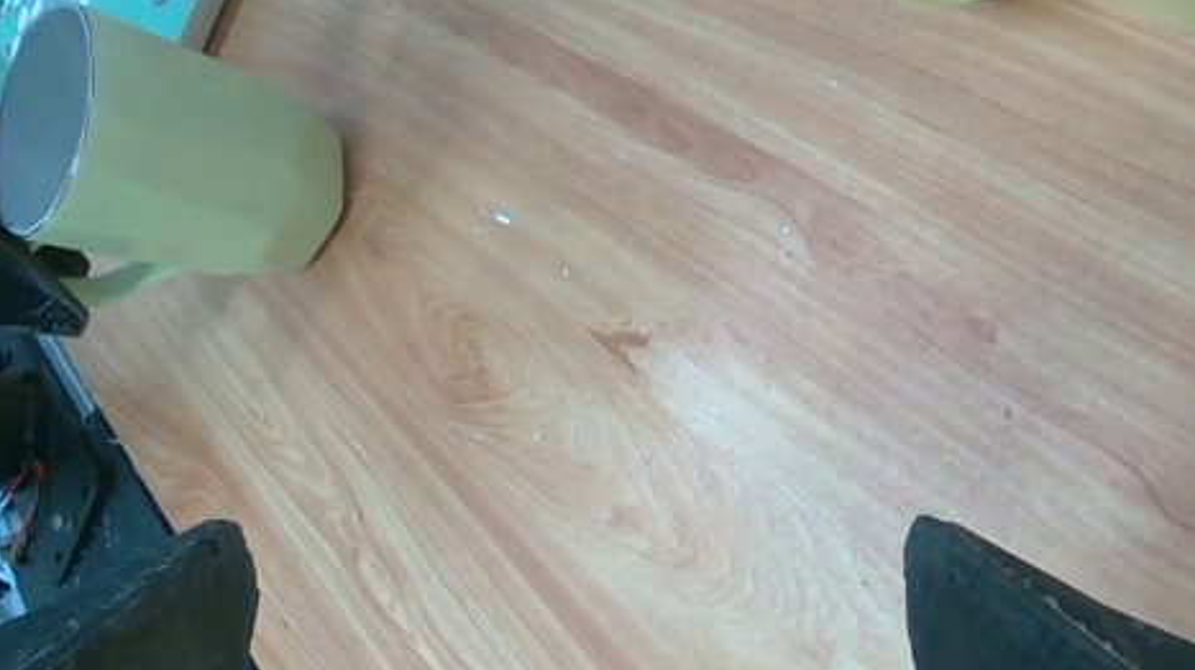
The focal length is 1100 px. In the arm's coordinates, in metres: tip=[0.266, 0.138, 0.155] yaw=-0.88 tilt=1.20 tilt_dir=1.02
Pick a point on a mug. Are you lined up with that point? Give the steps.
Mug: at (177, 159)
Spot straight below the gripper: (955, 590)
Offset right in the picture ≈ -0.238 m
Offset up in the picture ≈ 0.155 m
Picture right, in the arm's axes = (cos(yaw), sin(yaw)) = (cos(-0.88), sin(-0.88)) = (0.637, -0.771)
Picture up, in the arm's axes = (-sin(yaw), cos(yaw)) = (0.771, 0.637)
Move = offset right × picture right + offset up × picture up = -0.238 × (0.637, -0.771) + 0.155 × (0.771, 0.637) = (-0.032, 0.282) m
Goal = tip + move = (0.266, 0.138) + (-0.032, 0.282) = (0.234, 0.420) m
Distance to move = √((-0.032)² + 0.282²) = 0.284 m
Lined up (within 0.02 m)? 0.284 ≥ 0.02, so no
